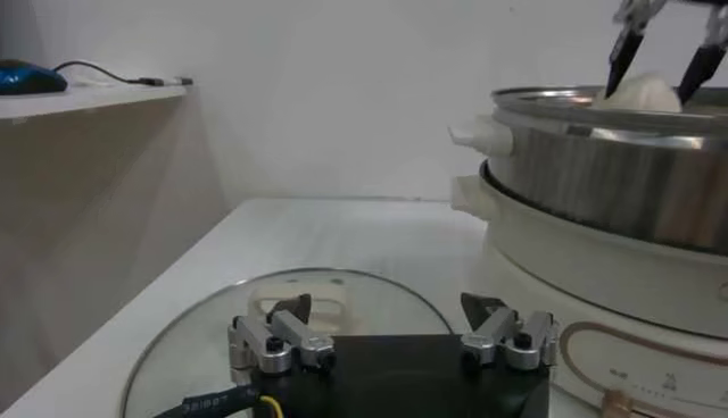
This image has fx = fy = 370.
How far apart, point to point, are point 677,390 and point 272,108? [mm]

645

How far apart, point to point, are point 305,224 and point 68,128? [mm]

517

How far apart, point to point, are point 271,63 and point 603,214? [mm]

578

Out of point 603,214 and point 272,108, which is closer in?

point 603,214

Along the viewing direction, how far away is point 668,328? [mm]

233

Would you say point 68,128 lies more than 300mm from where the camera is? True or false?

true

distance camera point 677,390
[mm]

236

